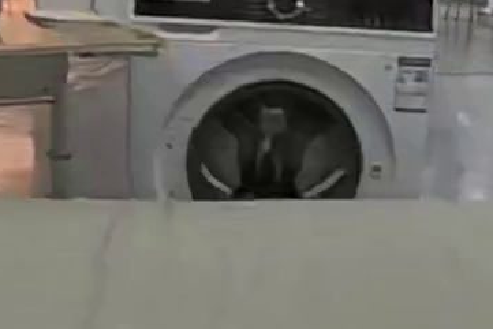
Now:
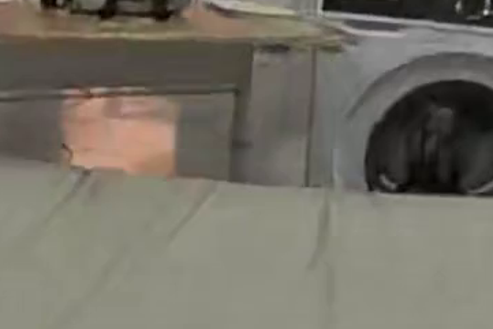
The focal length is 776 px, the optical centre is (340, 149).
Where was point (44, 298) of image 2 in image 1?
out of view
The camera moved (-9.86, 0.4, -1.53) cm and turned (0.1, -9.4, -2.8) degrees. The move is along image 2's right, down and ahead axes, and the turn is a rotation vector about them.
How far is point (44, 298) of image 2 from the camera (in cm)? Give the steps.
Same point in image 1: out of view, so can't triangulate
Depth ≈ 61.9 cm
